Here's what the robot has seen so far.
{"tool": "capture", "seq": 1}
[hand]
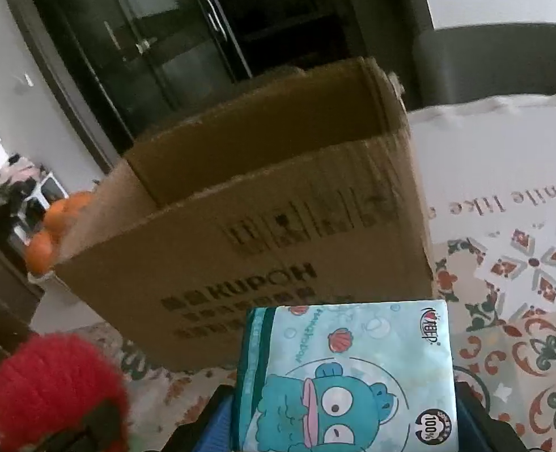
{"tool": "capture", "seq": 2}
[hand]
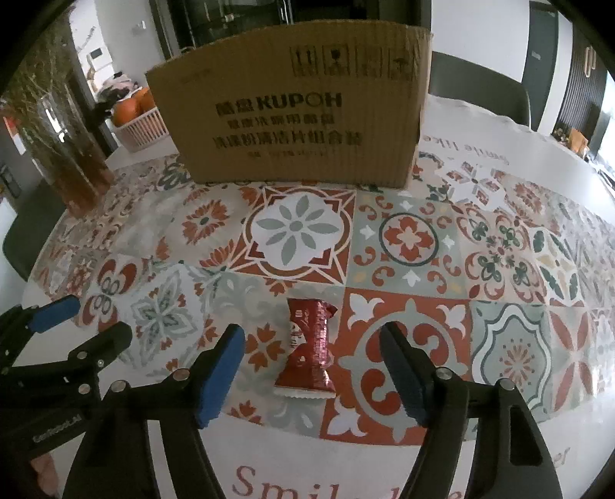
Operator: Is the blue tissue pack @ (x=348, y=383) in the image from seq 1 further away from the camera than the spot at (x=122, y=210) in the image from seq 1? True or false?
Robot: False.
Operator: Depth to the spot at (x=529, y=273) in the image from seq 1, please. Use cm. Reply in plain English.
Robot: Depth: 21.3 cm.
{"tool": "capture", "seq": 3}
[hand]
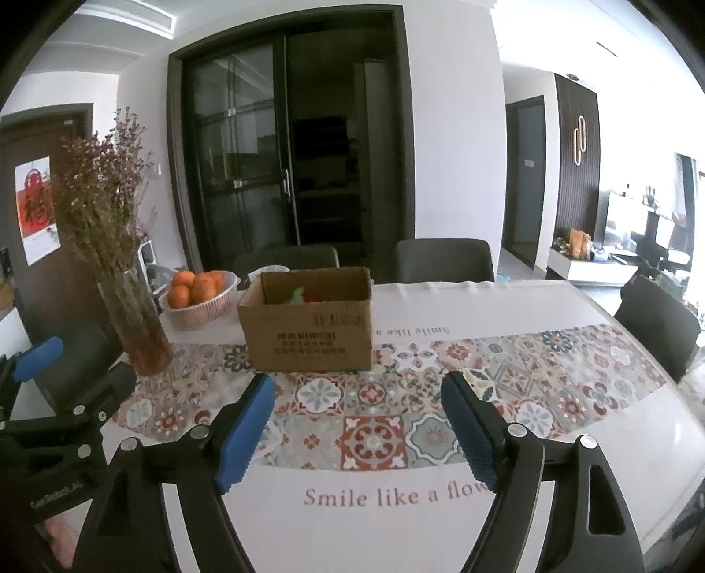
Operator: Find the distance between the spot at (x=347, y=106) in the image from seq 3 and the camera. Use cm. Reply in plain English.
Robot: Depth: 139.0 cm.
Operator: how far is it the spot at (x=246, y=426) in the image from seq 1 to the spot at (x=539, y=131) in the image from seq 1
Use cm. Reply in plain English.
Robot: My estimate is 46.1 cm.
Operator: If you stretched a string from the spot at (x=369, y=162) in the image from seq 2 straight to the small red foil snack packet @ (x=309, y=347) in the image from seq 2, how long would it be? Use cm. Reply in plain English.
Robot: My estimate is 15.5 cm.
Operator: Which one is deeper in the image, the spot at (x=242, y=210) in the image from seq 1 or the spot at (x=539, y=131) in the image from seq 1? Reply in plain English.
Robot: The spot at (x=539, y=131) in the image from seq 1, it's more distant.
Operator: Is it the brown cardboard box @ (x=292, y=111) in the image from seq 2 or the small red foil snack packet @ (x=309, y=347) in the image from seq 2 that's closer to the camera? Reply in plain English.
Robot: The closer one is the small red foil snack packet.
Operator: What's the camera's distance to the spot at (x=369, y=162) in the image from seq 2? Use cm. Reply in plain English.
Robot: Around 18.6 cm.
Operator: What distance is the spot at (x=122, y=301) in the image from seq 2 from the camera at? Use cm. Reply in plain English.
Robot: 17.1 cm or so.
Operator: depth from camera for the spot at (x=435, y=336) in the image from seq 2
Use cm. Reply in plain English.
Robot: Looks like 13.4 cm.
